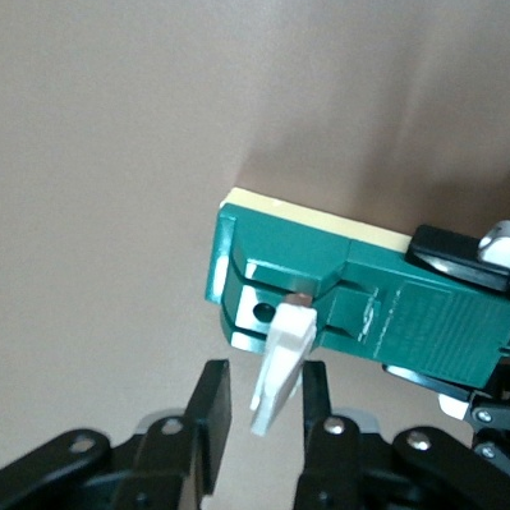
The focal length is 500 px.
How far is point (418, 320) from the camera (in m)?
0.181
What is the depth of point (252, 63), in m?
0.181
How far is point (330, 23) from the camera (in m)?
0.170
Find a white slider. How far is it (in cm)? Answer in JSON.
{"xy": [281, 364], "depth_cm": 15.1}
